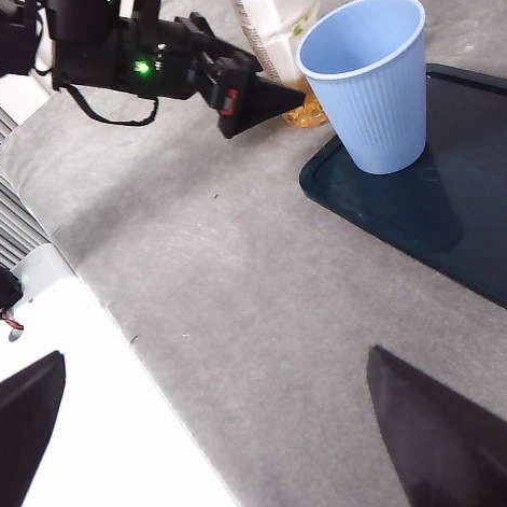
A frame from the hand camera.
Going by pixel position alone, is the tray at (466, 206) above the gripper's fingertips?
Yes.

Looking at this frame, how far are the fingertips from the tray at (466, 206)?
Close to 27 cm.

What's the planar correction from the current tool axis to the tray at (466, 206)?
You'd move 17 cm to the right and 2 cm down.

